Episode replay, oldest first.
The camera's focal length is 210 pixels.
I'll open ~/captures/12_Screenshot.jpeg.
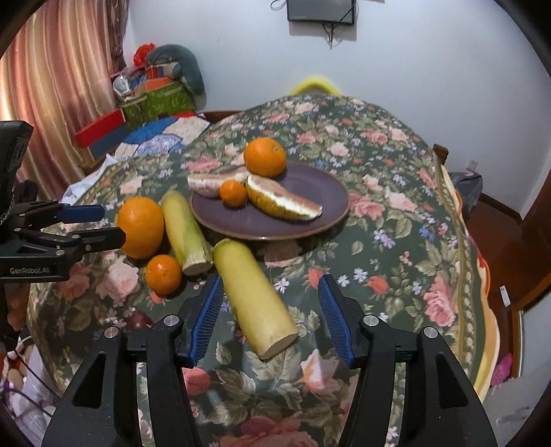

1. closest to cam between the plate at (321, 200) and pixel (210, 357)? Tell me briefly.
It's pixel (210, 357).
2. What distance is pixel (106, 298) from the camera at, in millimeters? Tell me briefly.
Around 165mm.
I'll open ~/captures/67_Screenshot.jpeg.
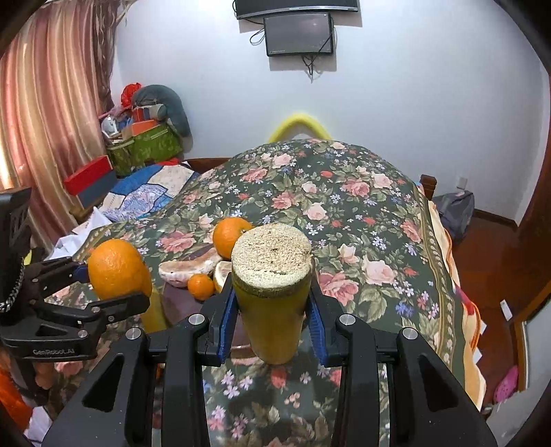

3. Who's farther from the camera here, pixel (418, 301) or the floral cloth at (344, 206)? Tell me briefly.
the floral cloth at (344, 206)
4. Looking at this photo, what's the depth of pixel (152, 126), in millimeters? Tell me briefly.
1294mm from the camera.
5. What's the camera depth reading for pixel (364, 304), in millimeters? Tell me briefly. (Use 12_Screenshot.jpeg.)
Roughly 167mm.
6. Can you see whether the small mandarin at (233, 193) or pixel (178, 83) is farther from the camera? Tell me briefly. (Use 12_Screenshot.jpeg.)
Pixel (178, 83), by depth.
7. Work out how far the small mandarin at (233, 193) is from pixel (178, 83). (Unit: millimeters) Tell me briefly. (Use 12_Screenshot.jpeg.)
Roughly 1614mm in a straight line.
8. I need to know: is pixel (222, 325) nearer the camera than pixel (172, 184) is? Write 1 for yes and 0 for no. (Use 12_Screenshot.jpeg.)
1
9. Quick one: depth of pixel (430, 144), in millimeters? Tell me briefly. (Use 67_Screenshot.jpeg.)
1021mm or so.
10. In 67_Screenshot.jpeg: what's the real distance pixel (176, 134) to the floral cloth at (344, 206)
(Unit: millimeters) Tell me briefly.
Approximately 1599mm.
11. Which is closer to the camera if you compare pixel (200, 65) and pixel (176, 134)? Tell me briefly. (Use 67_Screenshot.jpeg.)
Pixel (200, 65) sits closer.
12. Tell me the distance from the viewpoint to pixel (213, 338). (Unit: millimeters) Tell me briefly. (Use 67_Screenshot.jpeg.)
That's 70mm.
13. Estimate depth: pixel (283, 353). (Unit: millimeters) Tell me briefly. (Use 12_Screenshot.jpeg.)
Depth: 140mm.
